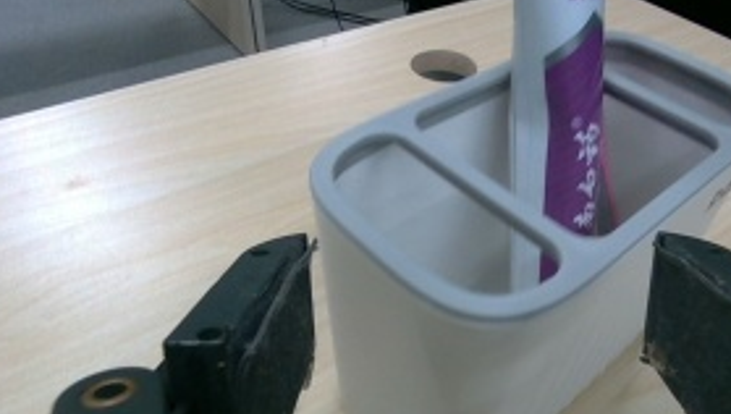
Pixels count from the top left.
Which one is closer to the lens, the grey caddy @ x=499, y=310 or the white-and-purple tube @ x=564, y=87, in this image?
grey caddy
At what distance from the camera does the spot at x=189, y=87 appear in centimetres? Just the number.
39.8
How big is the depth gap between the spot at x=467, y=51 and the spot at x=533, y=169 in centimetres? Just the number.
26.2
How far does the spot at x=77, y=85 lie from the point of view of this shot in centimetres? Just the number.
161.4
